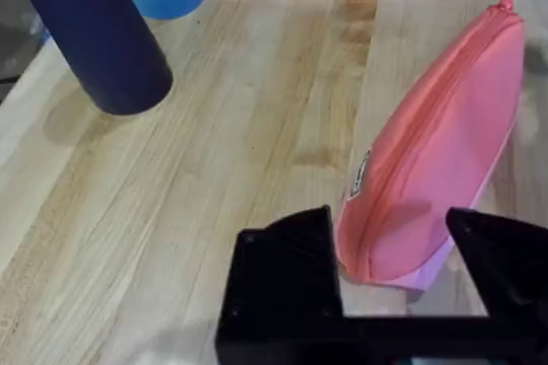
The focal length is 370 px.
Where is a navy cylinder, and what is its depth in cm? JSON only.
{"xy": [104, 39], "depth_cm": 27.1}
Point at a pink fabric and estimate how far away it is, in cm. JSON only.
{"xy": [442, 137], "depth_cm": 22.6}
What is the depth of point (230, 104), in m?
0.34
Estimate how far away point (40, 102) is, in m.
0.33
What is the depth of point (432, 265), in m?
0.25
